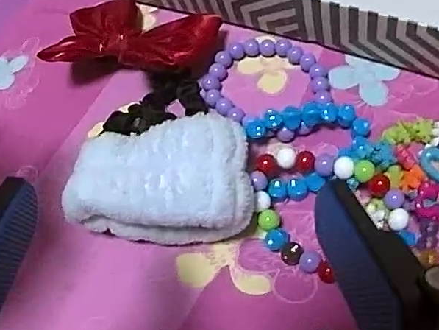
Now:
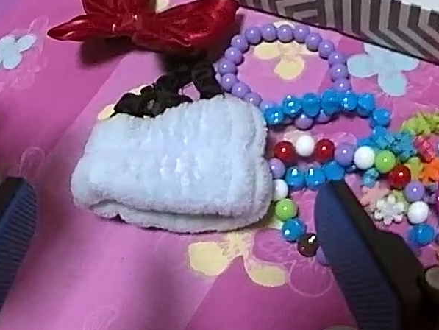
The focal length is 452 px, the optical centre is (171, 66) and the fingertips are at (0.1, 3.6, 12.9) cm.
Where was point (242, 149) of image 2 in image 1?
[222, 164]
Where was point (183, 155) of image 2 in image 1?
[167, 171]
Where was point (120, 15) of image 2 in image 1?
[107, 34]
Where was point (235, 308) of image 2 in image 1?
[223, 316]
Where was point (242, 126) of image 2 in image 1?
[222, 141]
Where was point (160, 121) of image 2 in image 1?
[145, 139]
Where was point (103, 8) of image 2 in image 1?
[91, 28]
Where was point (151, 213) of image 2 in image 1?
[139, 226]
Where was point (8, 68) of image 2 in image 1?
[1, 88]
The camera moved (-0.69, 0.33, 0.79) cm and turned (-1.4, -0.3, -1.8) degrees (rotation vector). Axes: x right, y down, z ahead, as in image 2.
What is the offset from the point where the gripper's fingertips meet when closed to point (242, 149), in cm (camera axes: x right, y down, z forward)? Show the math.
Match in image 1: (222, 164)
Lens distortion: small
Corrected for the turn = (222, 164) rotated by (1.4, 0.3, 1.8) degrees = (221, 154)
Shift in x = 221 - 242 = -21 px
Pixels from centre = 221 - 171 = 50 px
Depth = (focal length * move right - pixels from centre * move ahead) / shift = (452 * (-0.69) - 50 * 0.79) / (-21) = (-311.88 - 39.5) / (-21) = -351.38 / (-21) = 16.7 cm
Right of the camera = (x - centre x) * depth / focal length = (242 - 171) * 16.7 / 452 = 2.6 cm
Down from the camera = (y - centre y) * depth / focal length = (149 - 66) * 16.7 / 452 = 3.1 cm
Offset = (right, down, depth) - fingertips = (2.6, 3.1, 16.7) - (0.1, 3.6, 12.9) = (2.5, -0.5, 3.8) cm
Between the fingers? no
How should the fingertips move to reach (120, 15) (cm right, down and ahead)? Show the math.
Match in image 1: (107, 34)
Lens distortion: small
Corrected for the turn = (107, 34) rotated by (1.4, 0.3, 1.8) degrees = (110, 21)
Shift in x = 110 - 120 = -10 px
Pixels from centre = 110 - 171 = -61 px
Depth = (focal length * move right - pixels from centre * move ahead) / shift = (452 * (-0.69) - (-61) * 0.79) / (-10) = (-311.88 - (-48.19)) / (-10) = -263.69 / (-10) = 26.4 cm
Right of the camera = (x - centre x) * depth / focal length = (120 - 171) * 26.4 / 452 = -3.0 cm
Down from the camera = (y - centre y) * depth / focal length = (15 - 66) * 26.4 / 452 = -3.0 cm
Offset = (right, down, depth) - fingertips = (-3.0, -3.0, 26.4) - (0.1, 3.6, 12.9) = (-3.1, -6.6, 13.5) cm
Between the fingers? no
